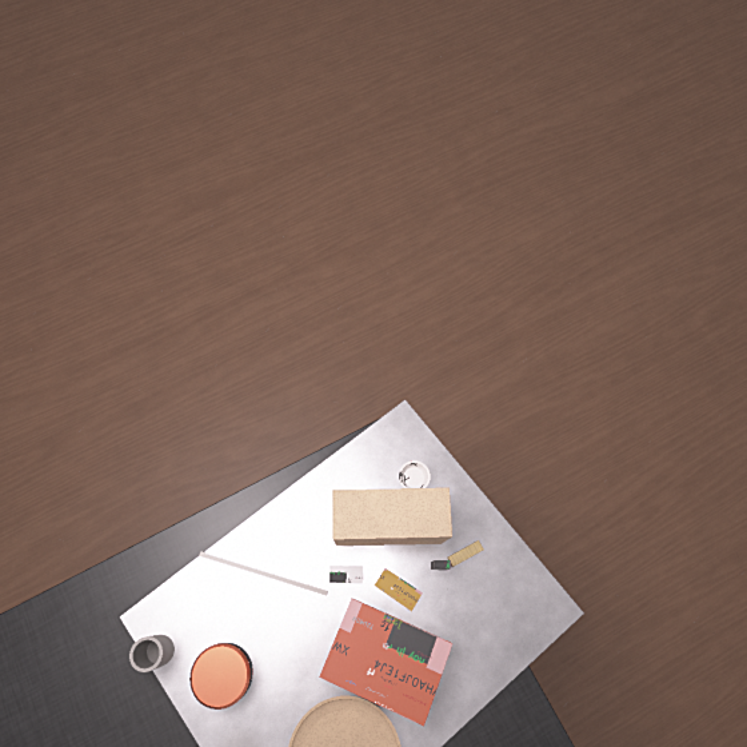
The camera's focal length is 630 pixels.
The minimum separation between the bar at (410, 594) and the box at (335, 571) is 1.6 cm.
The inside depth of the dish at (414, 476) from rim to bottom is 1.0 cm.
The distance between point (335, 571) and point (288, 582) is 7.2 cm.
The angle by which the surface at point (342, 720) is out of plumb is 90°.
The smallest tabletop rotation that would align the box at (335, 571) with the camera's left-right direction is 1°.
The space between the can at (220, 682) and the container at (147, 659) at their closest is 3.8 cm.
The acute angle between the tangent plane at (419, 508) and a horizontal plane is 0°.
